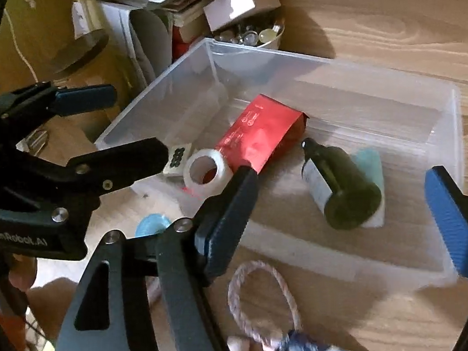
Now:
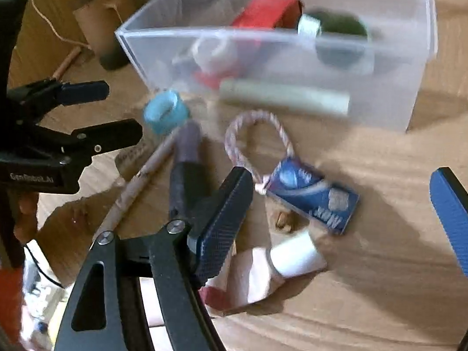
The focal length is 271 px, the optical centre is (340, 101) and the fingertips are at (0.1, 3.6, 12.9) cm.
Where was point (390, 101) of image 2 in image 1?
[399, 271]
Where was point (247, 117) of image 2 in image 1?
[248, 267]
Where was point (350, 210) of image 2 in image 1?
out of view
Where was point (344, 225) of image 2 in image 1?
out of view
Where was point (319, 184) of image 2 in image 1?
out of view
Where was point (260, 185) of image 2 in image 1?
[268, 349]
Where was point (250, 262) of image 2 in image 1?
out of view
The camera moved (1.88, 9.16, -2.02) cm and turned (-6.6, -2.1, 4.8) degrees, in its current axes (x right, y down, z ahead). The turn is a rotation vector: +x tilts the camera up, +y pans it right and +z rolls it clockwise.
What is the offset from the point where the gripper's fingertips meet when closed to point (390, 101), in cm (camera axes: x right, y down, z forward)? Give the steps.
In image 1: (399, 271)
Lens distortion: too large to triangulate
Estimated depth ≈ 16.5 cm
Right of the camera = (x - centre x) * depth / focal length = (390 - 340) * 16.5 / 271 = 3.0 cm
Down from the camera = (y - centre y) * depth / focal length = (101 - 101) * 16.5 / 271 = 0.0 cm
From the fingertips = (right, down, depth) - fingertips = (3.0, 0.0, 16.5) - (0.1, 3.6, 12.9) = (2.9, -3.6, 3.6) cm
Between the fingers? no
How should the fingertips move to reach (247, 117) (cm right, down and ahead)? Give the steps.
In image 1: (248, 267)
Lens distortion: too large to triangulate
Estimated depth ≈ 19.3 cm
Right of the camera ≈ -6.9 cm
Down from the camera ≈ 1.2 cm
From the fingertips = (right, down, depth) - fingertips = (-6.9, 1.2, 19.3) - (0.1, 3.6, 12.9) = (-7.0, -2.4, 6.4) cm
Between the fingers? no
